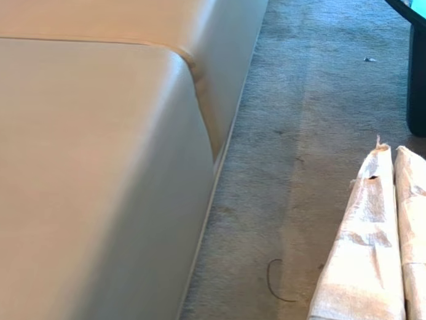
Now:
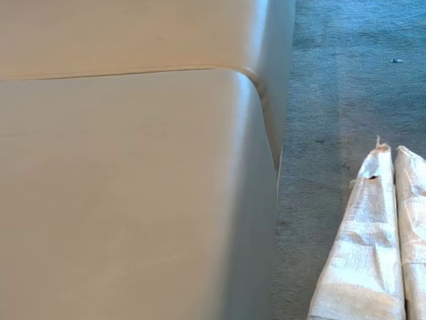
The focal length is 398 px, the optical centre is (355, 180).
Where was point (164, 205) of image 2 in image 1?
[56, 176]
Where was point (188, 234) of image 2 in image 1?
[73, 208]
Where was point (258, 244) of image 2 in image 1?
[169, 226]
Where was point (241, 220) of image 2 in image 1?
[139, 199]
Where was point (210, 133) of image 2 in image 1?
[125, 108]
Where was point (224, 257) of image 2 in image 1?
[107, 234]
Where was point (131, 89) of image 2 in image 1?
[55, 56]
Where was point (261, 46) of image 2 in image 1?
[204, 28]
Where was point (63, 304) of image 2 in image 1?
out of view
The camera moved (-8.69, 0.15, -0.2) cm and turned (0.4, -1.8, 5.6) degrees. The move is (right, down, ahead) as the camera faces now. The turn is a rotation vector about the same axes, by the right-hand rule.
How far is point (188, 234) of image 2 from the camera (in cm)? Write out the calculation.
Match in image 1: (73, 208)
Lens distortion: small
With the camera's turn undone = (73, 208) rotated by (-0.4, 1.8, -5.6) degrees = (95, 236)
Parallax in x = 95 - 188 = -93 px
Pixels from centre = 95 - 355 = -260 px
Depth = (focal length * move right - pixels from centre * move ahead) / parallax = (398 * (-8.69) - (-260) * (-0.2)) / (-93) = (-3458.62 - 52) / (-93) = -3510.62 / (-93) = 37.7 cm
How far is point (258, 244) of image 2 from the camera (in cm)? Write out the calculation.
Match in image 1: (169, 226)
Lens distortion: small
With the camera's turn undone = (169, 226) rotated by (-0.4, 1.8, -5.6) degrees = (189, 245)
Parallax in x = 189 - 258 = -69 px
Pixels from centre = 189 - 355 = -166 px
Depth = (focal length * move right - pixels from centre * move ahead) / parallax = (398 * (-8.69) - (-166) * (-0.2)) / (-69) = (-3458.62 - 33.2) / (-69) = -3491.82 / (-69) = 50.6 cm
